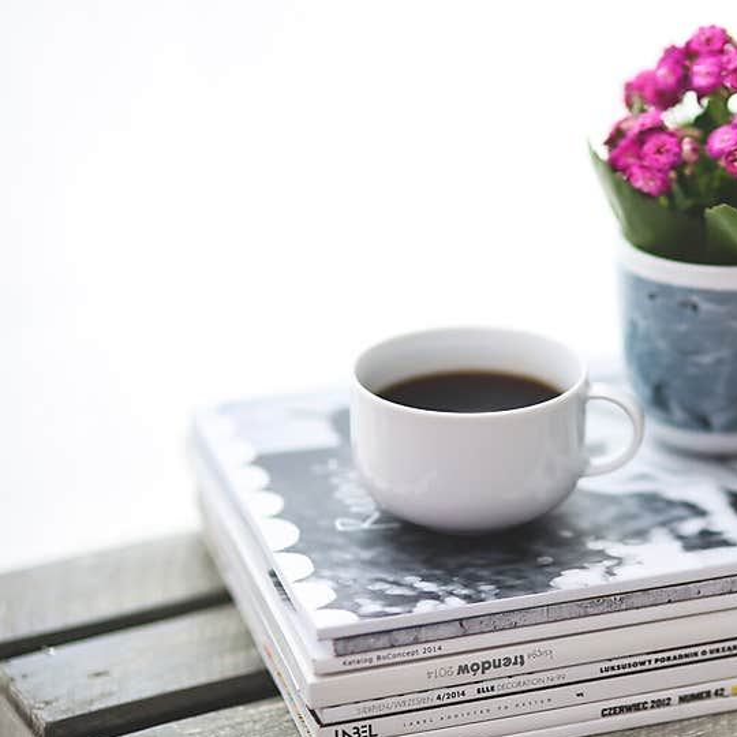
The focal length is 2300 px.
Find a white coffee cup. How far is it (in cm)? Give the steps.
Pixel: (477, 442)
Opposite edges: (351, 431), (640, 429)
Apparent size = √((640 − 351)² + (431 − 429)²) = 289 px
Real size ≈ 11.6 cm
Depth = focal length × real size / apparent size = 2300 × 11.6 / 289 = 92.3 cm
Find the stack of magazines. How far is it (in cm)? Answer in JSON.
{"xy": [608, 584], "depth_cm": 89.7}
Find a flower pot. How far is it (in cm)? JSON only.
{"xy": [719, 345], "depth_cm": 99.1}
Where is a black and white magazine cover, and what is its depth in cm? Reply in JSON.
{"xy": [603, 522], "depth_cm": 95.1}
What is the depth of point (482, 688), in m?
0.896
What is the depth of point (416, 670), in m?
0.881
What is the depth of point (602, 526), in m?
0.948
